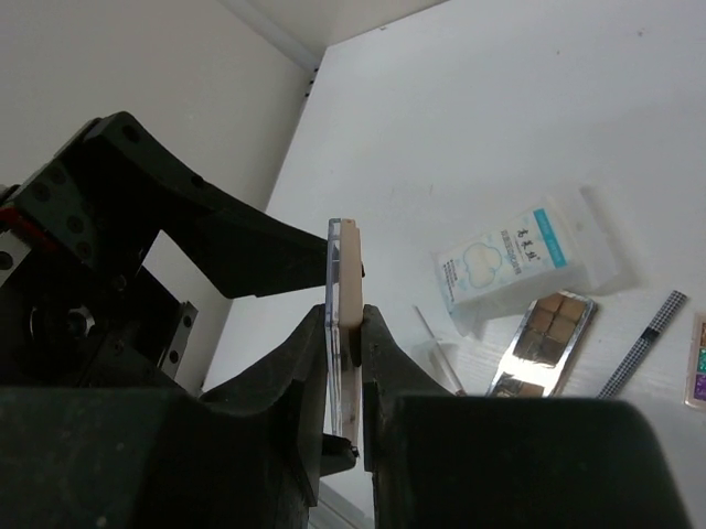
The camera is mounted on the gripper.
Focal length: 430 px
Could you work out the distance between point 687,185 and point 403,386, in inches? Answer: 15.4 inches
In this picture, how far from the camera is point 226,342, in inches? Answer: 29.6 inches
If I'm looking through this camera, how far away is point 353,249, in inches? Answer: 5.6 inches
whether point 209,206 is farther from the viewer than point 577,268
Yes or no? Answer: no
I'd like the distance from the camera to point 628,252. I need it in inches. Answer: 14.6 inches
